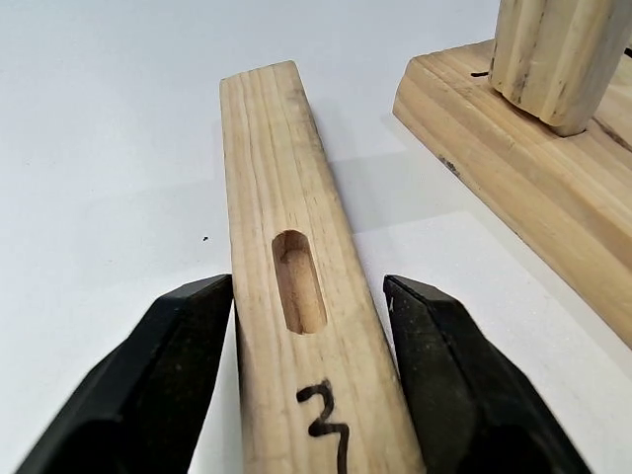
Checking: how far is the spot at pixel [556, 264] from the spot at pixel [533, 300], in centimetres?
1.8 centimetres

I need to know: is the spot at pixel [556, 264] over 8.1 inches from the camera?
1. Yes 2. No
2

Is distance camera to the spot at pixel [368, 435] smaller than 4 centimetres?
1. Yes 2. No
2

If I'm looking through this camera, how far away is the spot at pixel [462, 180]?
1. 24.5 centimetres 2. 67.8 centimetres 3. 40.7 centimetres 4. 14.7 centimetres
4

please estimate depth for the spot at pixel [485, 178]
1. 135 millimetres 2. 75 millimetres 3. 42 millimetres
1

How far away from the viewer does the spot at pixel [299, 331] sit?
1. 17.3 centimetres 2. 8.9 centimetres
2

